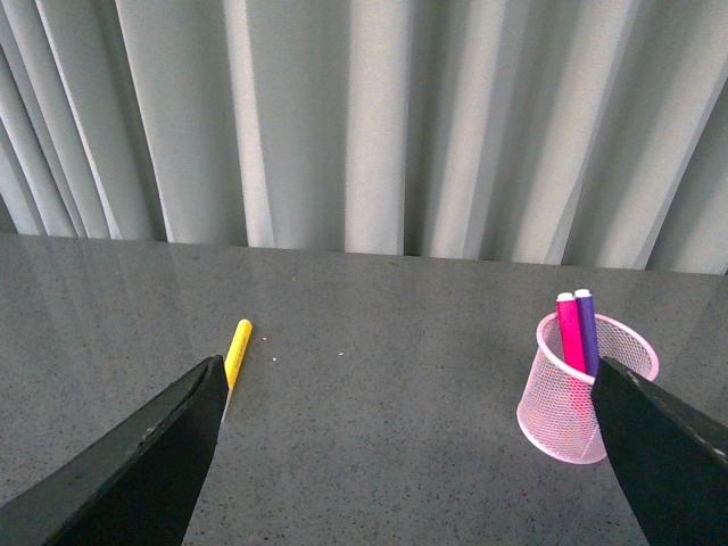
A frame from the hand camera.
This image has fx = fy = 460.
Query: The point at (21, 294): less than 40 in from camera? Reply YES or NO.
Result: YES.
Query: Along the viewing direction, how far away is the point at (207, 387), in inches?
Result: 3.5
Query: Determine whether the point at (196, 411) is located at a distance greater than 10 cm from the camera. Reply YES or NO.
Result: NO.
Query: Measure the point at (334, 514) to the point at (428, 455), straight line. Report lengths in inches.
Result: 3.6
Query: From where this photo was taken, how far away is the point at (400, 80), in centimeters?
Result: 53.3
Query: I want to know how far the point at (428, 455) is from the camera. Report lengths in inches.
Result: 14.8
